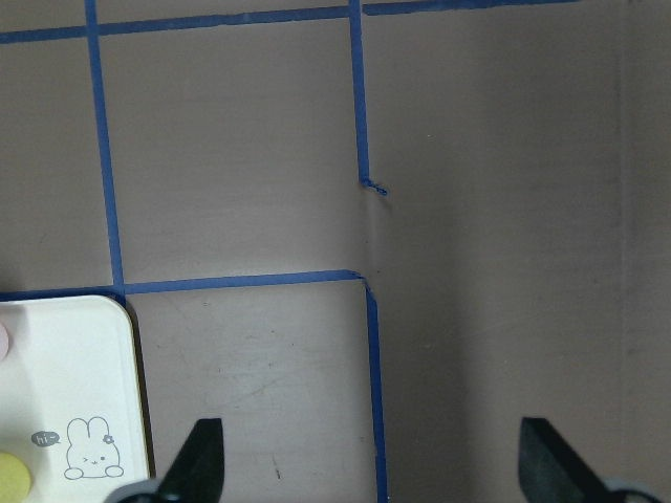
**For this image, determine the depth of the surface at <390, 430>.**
about 0.477 m

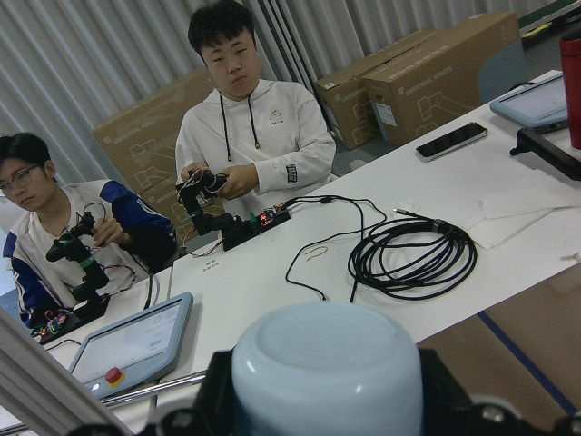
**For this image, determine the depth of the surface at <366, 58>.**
about 3.152 m

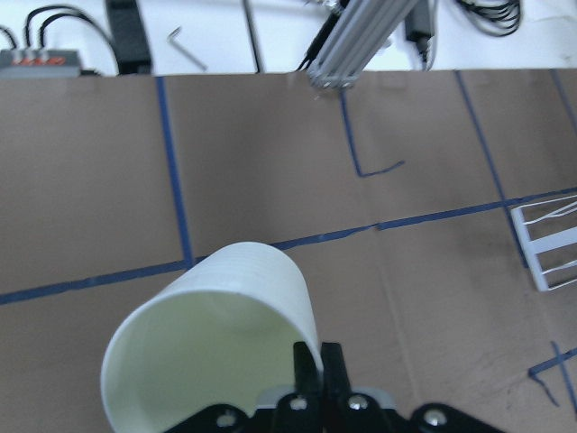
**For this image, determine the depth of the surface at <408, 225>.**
about 0.582 m

